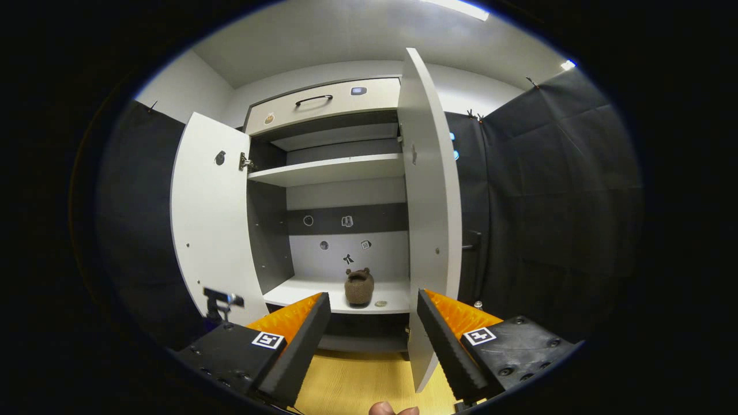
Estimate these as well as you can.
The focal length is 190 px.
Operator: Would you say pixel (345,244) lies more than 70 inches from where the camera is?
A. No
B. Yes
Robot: A
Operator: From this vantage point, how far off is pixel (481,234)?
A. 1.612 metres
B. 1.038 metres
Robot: B
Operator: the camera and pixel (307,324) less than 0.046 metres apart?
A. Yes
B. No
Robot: B
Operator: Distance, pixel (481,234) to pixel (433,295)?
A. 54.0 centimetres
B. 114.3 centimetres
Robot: B
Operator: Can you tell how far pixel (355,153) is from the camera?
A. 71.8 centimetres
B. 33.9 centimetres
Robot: A
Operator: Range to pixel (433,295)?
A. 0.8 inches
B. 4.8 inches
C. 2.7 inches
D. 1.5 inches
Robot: B
